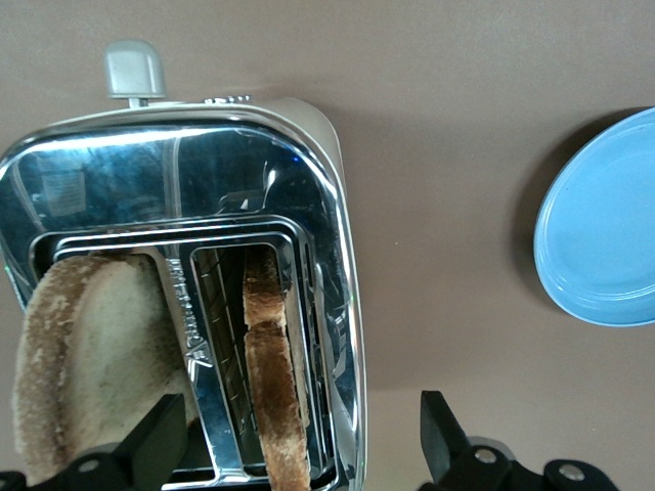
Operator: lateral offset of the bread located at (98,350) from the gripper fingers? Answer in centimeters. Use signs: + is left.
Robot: 7.9
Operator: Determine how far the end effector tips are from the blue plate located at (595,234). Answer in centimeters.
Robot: 31.9
